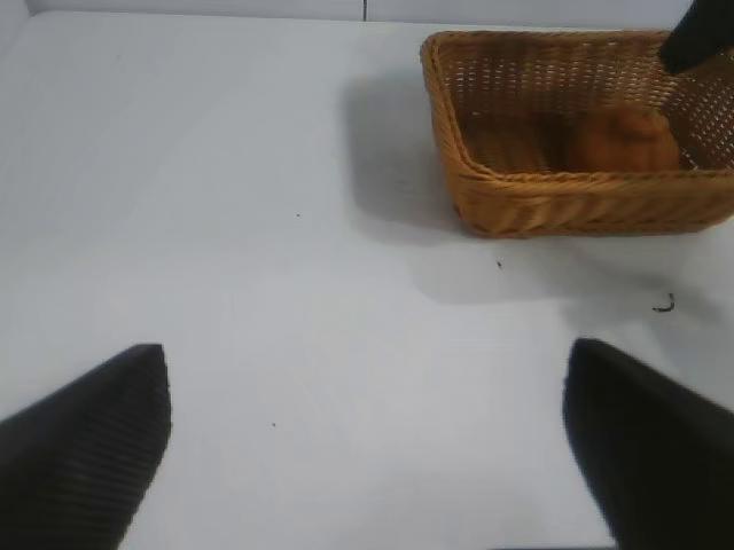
Input: The basket at 551,206: more than 28 cm from the lens or not?
Output: Yes
Input: Which is closer: point 65,405, point 496,204?
Output: Point 65,405 is in front.
Input: distance from camera to the orange at 624,140? Round it.
Output: The depth is 48 cm.
Input: Which is farther from the spot the photo was taken from, point 260,188 or point 404,490?
Output: That would be point 260,188.
Input: What's the as-the-crow-flies distance from point 65,405 to the basket at 551,206? Round it.
Output: About 38 cm apart.
Input: Estimate the distance from the camera to point 312,277. Round it.
Output: That's 45 cm.
